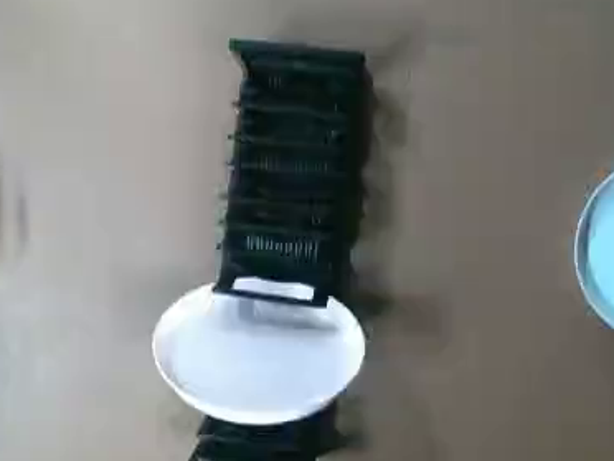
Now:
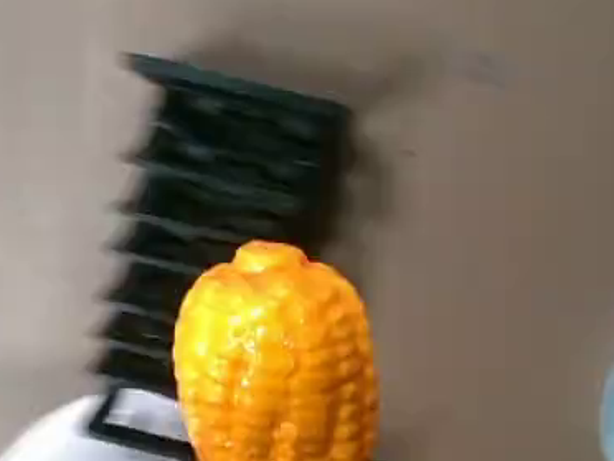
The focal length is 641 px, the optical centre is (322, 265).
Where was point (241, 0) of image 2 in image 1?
[295, 2]
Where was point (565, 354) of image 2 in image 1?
[543, 216]
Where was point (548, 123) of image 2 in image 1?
[505, 55]
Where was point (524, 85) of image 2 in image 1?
[485, 32]
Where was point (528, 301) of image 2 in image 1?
[511, 180]
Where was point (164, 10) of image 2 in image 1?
[246, 14]
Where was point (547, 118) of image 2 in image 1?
[504, 51]
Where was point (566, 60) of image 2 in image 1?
[511, 12]
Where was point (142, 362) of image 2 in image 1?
[251, 240]
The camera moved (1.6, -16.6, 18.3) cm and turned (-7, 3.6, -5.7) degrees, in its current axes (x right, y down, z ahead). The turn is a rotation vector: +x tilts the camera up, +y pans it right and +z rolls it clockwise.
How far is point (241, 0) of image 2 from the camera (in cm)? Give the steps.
Match in image 1: (295, 2)
Lens distortion: small
Without the rotation = (295, 2) rotated by (7, -3.6, 5.7) degrees = (284, -99)
Disparity in y = -99 - 0 = -99 px
Pixels from centre = -99 - 265 = -364 px
Depth = (focal length × move down - pixels from centre × move ahead) / disparity = (641 × (-16.6) - (-364) × 18.3) / (-99) = (-10640.6 - (-6661.2)) / (-99) = -3979.4 / (-99) = 40.2 cm
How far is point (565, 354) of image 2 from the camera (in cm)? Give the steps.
Match in image 1: (543, 216)
Lens distortion: small
Without the rotation = (543, 216) rotated by (7, -3.6, 5.7) degrees = (509, 158)
Disparity in y = 158 - 354 = -196 px
Pixels from centre = 158 - 265 = -107 px
Depth = (focal length × move down - pixels from centre × move ahead) / disparity = (641 × (-16.6) - (-107) × 18.3) / (-196) = (-10640.6 - (-1958.1)) / (-196) = -8682.5 / (-196) = 44.3 cm
